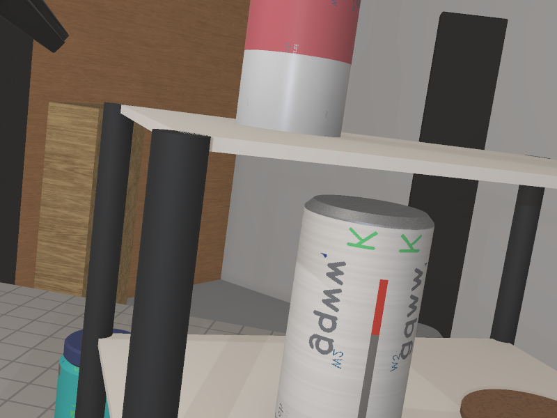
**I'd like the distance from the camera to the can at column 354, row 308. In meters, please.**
0.315 m

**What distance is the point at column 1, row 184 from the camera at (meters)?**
2.272 m

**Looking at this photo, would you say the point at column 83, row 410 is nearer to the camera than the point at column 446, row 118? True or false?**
True

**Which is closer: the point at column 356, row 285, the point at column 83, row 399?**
The point at column 356, row 285

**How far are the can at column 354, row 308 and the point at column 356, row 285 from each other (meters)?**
0.011 m

